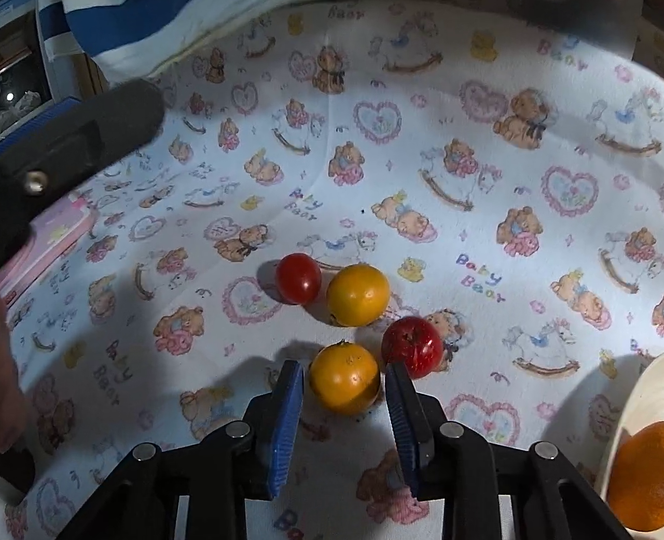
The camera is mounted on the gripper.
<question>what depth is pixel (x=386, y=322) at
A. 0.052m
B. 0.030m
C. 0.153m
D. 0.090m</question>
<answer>C. 0.153m</answer>
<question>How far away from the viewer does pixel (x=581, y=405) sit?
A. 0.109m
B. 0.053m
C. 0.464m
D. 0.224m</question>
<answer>A. 0.109m</answer>
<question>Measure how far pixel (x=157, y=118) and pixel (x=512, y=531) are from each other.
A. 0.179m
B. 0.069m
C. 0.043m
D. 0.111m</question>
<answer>A. 0.179m</answer>
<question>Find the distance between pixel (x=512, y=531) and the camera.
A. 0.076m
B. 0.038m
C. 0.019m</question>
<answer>A. 0.076m</answer>
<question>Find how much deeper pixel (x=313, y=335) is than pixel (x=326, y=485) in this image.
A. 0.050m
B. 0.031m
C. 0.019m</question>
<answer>A. 0.050m</answer>
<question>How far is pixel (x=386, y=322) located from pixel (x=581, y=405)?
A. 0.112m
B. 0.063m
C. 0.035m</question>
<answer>A. 0.112m</answer>
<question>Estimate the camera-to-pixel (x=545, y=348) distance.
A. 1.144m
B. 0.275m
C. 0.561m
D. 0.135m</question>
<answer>D. 0.135m</answer>
